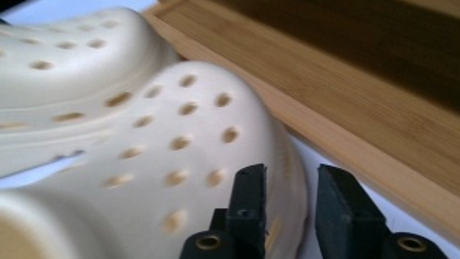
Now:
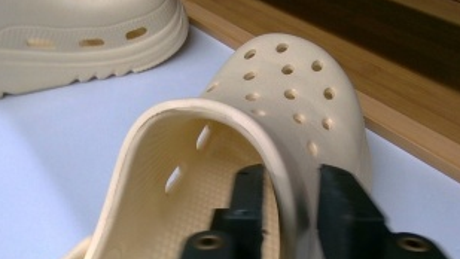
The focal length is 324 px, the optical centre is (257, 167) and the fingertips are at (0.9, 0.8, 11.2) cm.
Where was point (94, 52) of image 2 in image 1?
[73, 126]
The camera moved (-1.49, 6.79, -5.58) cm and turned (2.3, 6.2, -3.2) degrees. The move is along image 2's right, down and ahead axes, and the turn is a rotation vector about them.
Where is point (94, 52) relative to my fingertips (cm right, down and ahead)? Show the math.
Match in image 1: (73, 126)
Lens distortion: small
With the camera's turn undone = (73, 126) rotated by (-2.3, -6.2, 3.2) degrees = (27, 125)
Shift in y = 125 - 52 = 73 px
Pixels from centre = 125 - 167 = -42 px
Depth = (focal length * move down - pixels from centre * move ahead) / shift = (324 * 6.79 - (-42) * (-5.58)) / 73 = (2199.96 - 234.36) / 73 = 1965.6 / 73 = 26.9 cm
Right of the camera ~ -13.6 cm
Down from the camera ~ -9.7 cm
From the fingertips = (right, down, depth) - fingertips = (-13.6, -9.7, 26.9) - (0.9, 0.8, 11.2) = (-14.5, -10.5, 15.7) cm
Between the fingers? no
